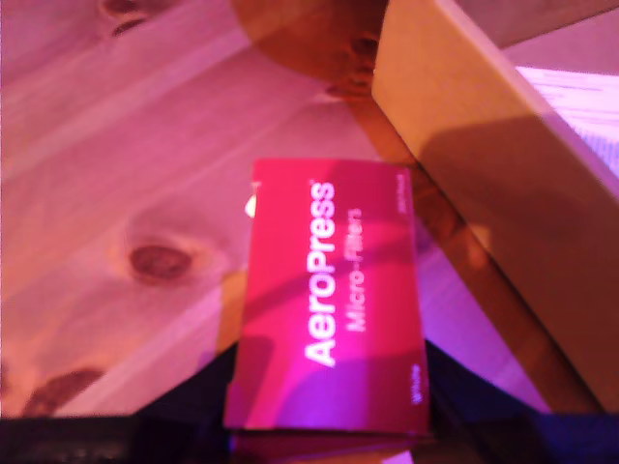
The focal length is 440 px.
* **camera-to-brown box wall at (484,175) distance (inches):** 6
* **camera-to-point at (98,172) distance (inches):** 7
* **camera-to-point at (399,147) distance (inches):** 8
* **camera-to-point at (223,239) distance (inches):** 7
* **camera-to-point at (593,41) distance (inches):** 9
